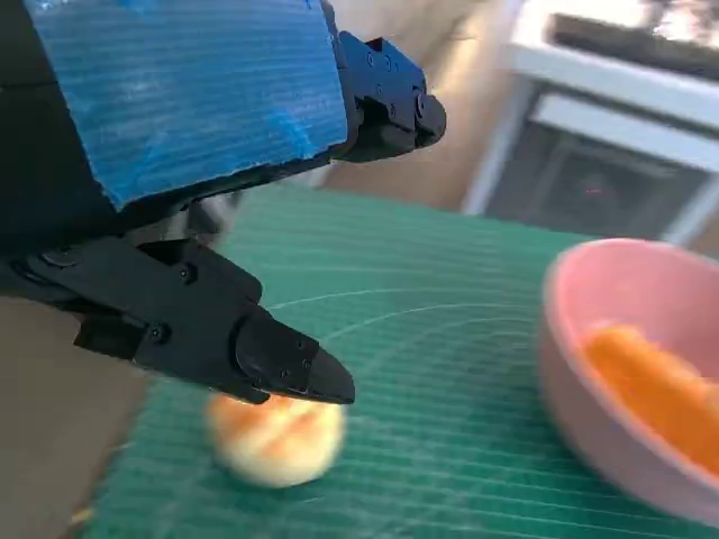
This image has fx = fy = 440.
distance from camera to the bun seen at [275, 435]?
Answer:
0.233 metres
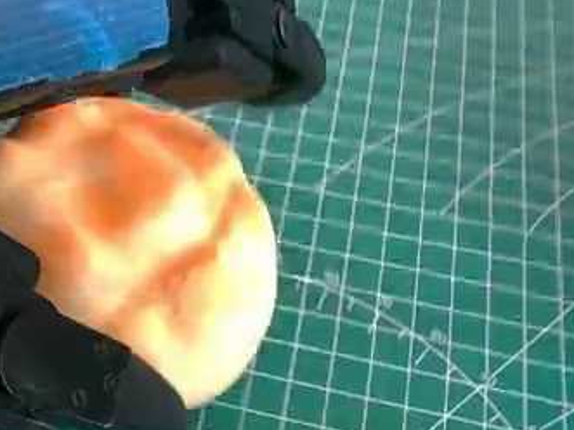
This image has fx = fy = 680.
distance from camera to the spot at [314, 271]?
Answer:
0.189 metres
